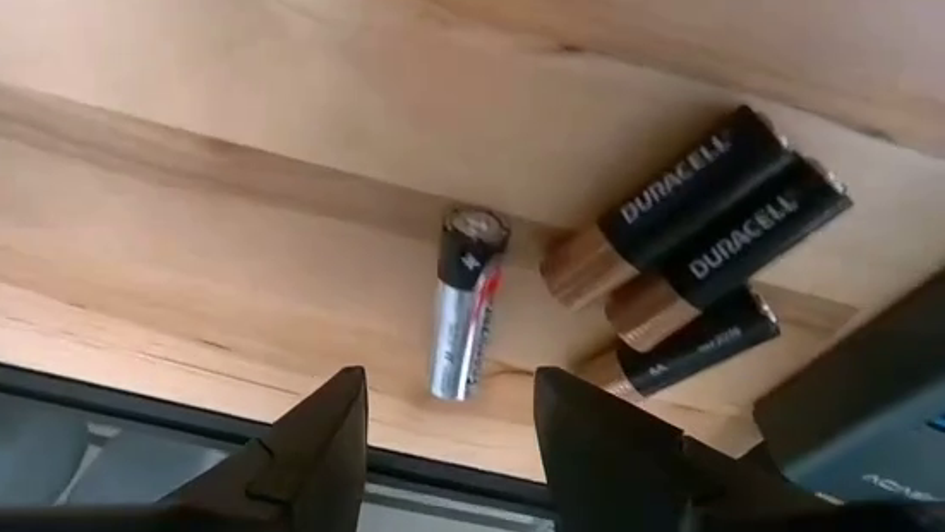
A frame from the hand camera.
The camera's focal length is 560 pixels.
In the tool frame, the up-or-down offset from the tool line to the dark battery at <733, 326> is 0.008 m up.
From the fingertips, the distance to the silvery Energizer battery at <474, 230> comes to 0.034 m.
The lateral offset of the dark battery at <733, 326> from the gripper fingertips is 0.059 m to the right.
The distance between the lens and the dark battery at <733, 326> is 0.120 m.
